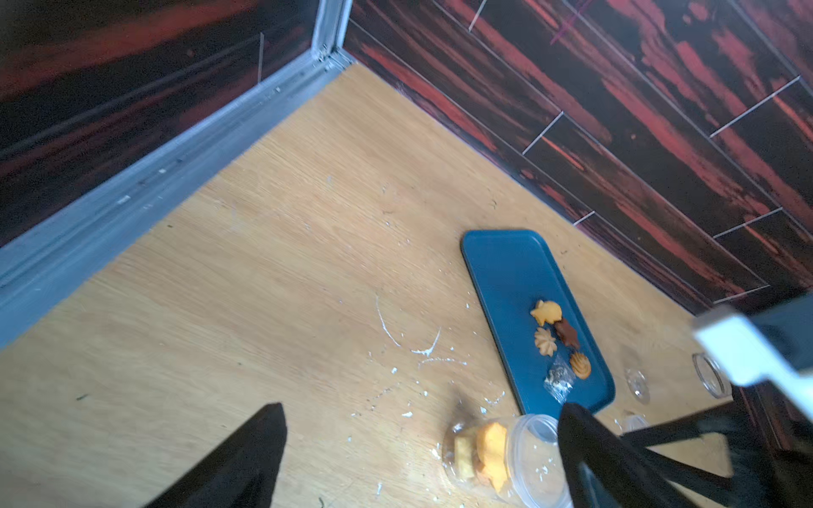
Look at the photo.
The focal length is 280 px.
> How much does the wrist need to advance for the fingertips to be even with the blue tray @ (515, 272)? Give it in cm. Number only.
37.8
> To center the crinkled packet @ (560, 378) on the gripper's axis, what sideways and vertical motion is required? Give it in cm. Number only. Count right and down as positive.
[+21.5, +25.5]
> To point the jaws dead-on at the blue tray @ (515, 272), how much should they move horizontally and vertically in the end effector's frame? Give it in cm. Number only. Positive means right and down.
[+17.5, +16.3]
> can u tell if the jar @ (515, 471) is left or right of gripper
right
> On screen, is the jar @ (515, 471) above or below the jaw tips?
below
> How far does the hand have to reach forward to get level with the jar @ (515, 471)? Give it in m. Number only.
0.063
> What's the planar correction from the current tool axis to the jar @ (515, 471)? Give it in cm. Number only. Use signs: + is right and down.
[+7.5, +14.8]
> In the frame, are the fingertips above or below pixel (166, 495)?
above
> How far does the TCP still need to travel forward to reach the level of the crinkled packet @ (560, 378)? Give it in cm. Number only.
24.1
